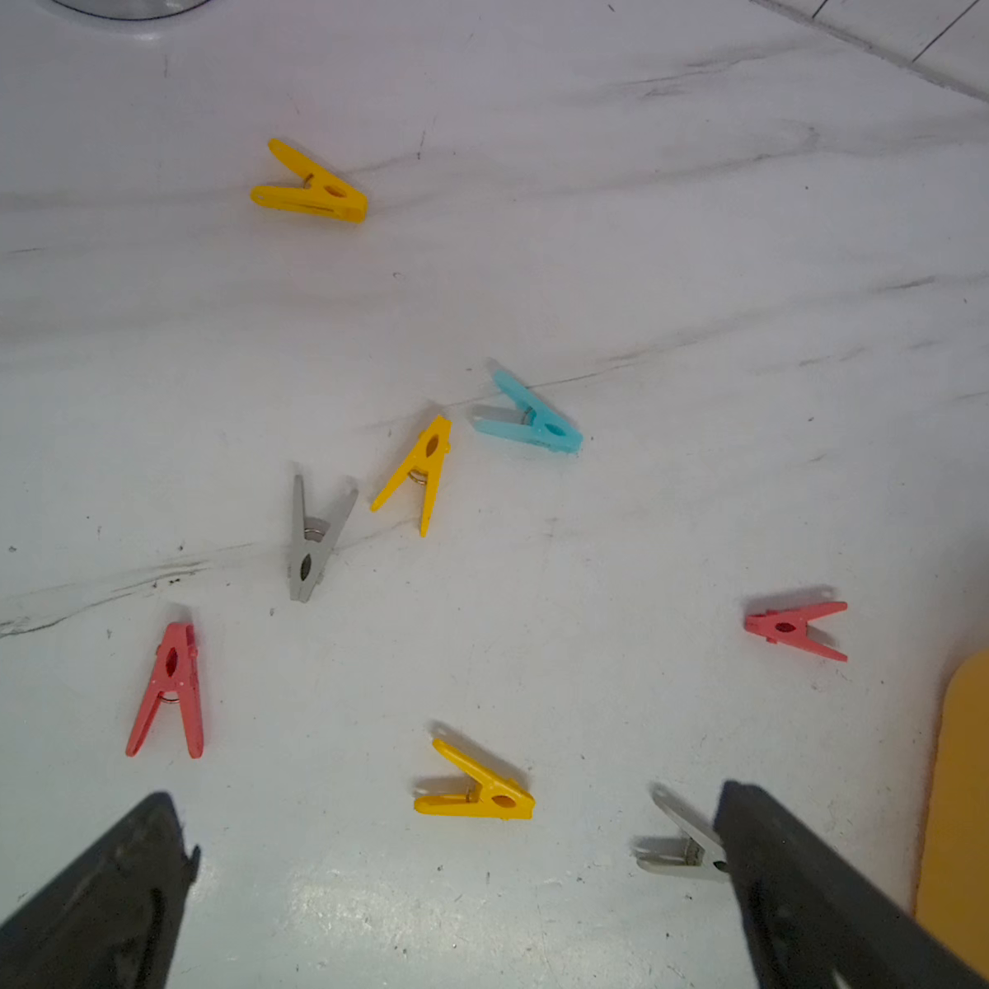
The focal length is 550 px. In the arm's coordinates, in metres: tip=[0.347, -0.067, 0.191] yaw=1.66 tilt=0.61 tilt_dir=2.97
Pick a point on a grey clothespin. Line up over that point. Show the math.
Grey clothespin: pixel (315, 541)
Going straight down, the gripper lands at: (370, 651)
Offset right in the image ≈ -0.027 m
Offset up in the image ≈ 0.050 m
Image right, in the arm's axes = (cos(yaw), sin(yaw)) = (cos(1.66), sin(1.66)) = (-0.089, 0.996)
Image up, in the arm's axes = (-sin(yaw), cos(yaw)) = (-0.996, -0.089)
Move = offset right × image right + offset up × image up = -0.027 × (-0.089, 0.996) + 0.050 × (-0.996, -0.089) = (-0.047, -0.031) m
New position = tip + move = (0.347, -0.067) + (-0.047, -0.031) = (0.300, -0.098) m
Length of the move = √((-0.047)² + (-0.031)²) = 0.056 m
Lined up before moving (within 0.02 m)? 0.056 ≥ 0.02, so no
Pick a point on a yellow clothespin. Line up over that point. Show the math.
Yellow clothespin: pixel (325, 197)
Going straight down, the gripper lands at: (370, 651)
Offset right in the image ≈ -0.024 m
Offset up in the image ≈ 0.211 m
Image right, in the arm's axes = (cos(yaw), sin(yaw)) = (cos(1.66), sin(1.66)) = (-0.089, 0.996)
Image up, in the arm's axes = (-sin(yaw), cos(yaw)) = (-0.996, -0.089)
Move = offset right × image right + offset up × image up = -0.024 × (-0.089, 0.996) + 0.211 × (-0.996, -0.089) = (-0.208, -0.043) m
New position = tip + move = (0.347, -0.067) + (-0.208, -0.043) = (0.139, -0.110) m
Length of the move = √((-0.208)² + (-0.043)²) = 0.212 m
Lined up before moving (within 0.02 m)? 0.212 ≥ 0.02, so no
